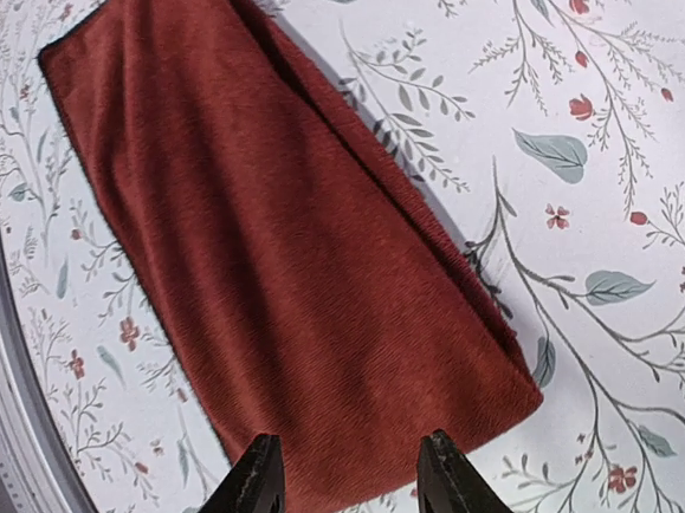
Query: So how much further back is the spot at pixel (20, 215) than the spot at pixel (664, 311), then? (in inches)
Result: 4.5
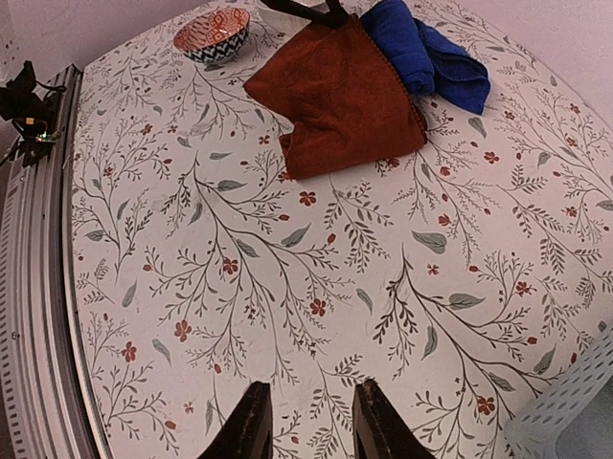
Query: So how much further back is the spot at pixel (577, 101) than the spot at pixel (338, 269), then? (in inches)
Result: 2.1
